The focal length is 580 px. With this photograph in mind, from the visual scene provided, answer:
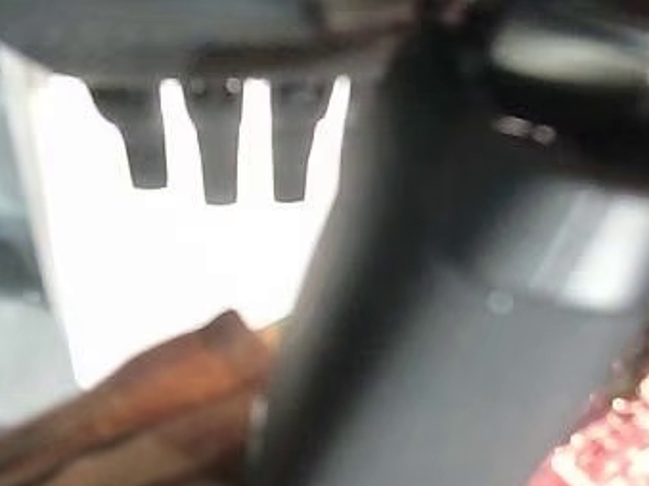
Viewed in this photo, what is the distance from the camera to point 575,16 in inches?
2.05

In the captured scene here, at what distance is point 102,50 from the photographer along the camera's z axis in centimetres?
6.7

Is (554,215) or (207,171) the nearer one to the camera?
(554,215)

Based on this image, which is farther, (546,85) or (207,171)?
(207,171)

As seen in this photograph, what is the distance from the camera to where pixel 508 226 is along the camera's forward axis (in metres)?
0.051

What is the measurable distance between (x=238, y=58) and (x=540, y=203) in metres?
0.040

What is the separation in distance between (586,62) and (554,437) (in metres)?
0.039

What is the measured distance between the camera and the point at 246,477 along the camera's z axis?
9.7 centimetres

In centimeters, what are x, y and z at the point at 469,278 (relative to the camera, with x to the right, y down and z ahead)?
(1.3, 0.3, 5.3)

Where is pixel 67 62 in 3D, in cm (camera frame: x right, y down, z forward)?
(-3.3, -2.3, 7.1)

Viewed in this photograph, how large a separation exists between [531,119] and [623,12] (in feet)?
0.036

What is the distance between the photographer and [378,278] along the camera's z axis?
0.058 meters

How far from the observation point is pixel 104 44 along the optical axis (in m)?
0.064

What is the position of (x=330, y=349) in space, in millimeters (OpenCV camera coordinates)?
(1, 12, 66)

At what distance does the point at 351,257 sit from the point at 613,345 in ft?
0.086

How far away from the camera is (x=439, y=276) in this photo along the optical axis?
2.12 inches

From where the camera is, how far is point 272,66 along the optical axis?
0.072 m

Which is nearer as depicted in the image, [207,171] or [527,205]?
[527,205]

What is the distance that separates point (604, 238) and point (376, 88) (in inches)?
1.06

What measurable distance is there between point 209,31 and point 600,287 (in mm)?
45

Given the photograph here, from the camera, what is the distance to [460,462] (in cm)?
6.8
